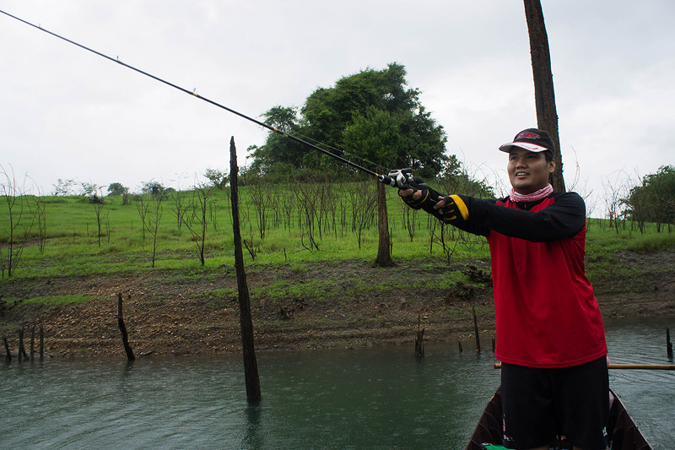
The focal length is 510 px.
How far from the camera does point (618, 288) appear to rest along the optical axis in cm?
1452

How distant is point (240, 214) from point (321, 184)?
5809 millimetres

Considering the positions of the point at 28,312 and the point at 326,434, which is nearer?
the point at 326,434

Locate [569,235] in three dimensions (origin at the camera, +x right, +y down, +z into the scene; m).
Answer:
(1.10, 0.05, 2.41)

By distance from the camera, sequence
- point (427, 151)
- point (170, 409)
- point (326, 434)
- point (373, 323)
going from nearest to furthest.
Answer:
point (326, 434) < point (170, 409) < point (373, 323) < point (427, 151)

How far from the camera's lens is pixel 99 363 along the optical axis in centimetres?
1144

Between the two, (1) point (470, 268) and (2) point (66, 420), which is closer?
(2) point (66, 420)

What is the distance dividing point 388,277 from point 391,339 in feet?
10.1

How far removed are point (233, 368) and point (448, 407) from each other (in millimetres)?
4868

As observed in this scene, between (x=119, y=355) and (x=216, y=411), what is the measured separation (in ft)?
17.8

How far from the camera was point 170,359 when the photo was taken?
1162 centimetres

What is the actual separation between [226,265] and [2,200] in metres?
23.2

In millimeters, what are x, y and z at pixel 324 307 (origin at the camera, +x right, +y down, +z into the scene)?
(-344, 2176, 13320)

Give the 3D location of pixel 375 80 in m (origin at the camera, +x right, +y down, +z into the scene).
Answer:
(3.27, -12.27, 43.06)

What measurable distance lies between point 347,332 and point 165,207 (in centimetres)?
2317

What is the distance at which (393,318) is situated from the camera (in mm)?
12680

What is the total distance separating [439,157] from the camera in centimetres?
3962

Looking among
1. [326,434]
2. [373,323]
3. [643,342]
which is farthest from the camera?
[373,323]

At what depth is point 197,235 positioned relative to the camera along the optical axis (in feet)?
68.7

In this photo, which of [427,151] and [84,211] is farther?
[427,151]

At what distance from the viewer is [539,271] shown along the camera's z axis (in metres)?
2.48

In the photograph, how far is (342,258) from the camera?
16.7m

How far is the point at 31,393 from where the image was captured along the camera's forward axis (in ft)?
30.2
